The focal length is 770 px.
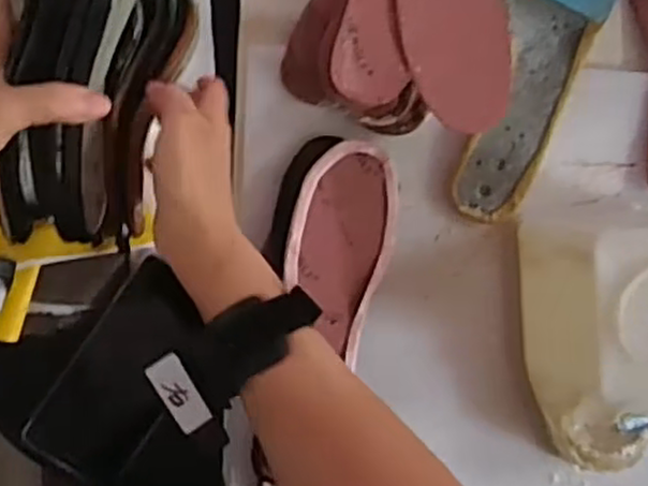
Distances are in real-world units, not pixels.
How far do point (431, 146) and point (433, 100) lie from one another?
5.6 cm

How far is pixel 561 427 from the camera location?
0.588m

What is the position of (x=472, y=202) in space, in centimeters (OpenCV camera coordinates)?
(10.9, -3.1, 58.3)

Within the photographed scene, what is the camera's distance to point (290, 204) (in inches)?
21.09

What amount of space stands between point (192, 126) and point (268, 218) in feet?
0.507

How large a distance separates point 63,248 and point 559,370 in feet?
1.197

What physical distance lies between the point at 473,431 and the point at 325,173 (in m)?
0.237

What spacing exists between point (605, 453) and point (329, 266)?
9.81 inches

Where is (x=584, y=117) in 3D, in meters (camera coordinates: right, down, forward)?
(0.194, -0.096, 0.596)

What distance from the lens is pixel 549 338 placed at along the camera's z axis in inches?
22.53

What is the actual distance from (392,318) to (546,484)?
0.594 ft

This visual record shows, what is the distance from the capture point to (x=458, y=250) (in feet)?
1.947

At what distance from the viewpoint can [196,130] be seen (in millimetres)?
410

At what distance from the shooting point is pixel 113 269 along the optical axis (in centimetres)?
53.9

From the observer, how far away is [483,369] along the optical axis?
23.96 inches

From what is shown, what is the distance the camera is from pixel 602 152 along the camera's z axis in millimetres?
606

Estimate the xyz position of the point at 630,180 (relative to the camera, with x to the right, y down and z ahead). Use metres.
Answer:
(0.235, -0.049, 0.614)

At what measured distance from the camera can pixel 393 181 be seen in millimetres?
550
